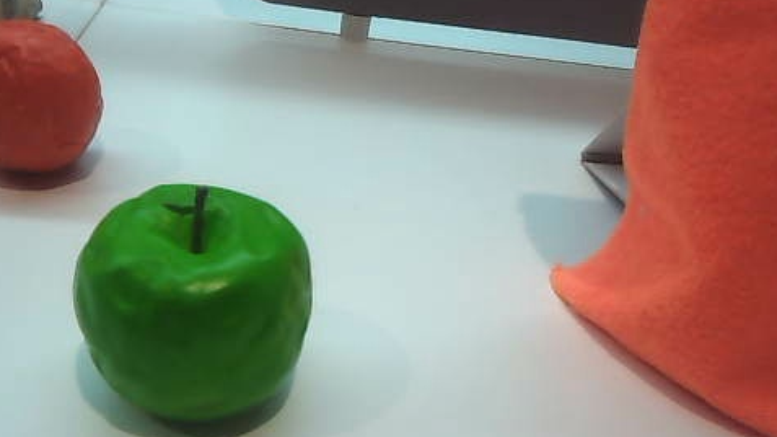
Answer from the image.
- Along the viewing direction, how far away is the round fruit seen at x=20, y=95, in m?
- 0.341 m.
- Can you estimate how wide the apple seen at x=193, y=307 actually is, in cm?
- 7.8 cm.
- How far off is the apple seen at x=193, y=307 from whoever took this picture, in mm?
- 223 mm.
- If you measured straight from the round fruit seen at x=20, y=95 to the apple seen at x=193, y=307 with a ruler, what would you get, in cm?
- 18.4 cm.
